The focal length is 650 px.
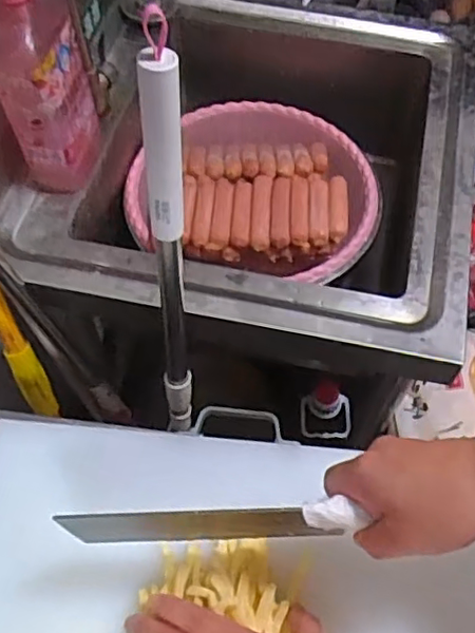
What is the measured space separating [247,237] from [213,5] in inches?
15.69

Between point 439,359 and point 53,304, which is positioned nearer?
point 439,359

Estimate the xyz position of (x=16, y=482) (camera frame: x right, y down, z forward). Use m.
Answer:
(-0.198, 0.149, 0.592)

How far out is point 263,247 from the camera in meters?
0.881

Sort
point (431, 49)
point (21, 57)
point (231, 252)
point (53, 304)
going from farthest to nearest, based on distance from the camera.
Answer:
point (431, 49), point (231, 252), point (53, 304), point (21, 57)

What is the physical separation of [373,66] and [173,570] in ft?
2.638

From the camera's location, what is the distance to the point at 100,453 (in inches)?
24.35

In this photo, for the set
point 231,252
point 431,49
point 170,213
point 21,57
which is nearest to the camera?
point 170,213

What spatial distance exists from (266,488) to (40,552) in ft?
0.675

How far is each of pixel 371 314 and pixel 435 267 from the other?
10.3 cm

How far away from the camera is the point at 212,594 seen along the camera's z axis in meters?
0.526

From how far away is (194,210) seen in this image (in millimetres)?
898

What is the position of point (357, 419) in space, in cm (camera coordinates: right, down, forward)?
(21.6, 18.5, 115.8)

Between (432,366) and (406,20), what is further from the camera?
(406,20)

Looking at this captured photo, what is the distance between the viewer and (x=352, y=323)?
2.355ft

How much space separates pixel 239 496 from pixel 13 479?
8.02 inches

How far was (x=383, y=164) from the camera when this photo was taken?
3.728 feet

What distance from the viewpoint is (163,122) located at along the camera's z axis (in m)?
0.502

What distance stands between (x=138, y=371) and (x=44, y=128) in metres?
0.471

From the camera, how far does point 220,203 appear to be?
0.913 metres

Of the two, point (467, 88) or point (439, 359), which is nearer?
point (439, 359)

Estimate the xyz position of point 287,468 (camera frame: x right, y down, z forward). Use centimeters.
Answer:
(4.8, 14.5, 61.2)

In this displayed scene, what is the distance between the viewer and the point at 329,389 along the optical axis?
3.918 ft
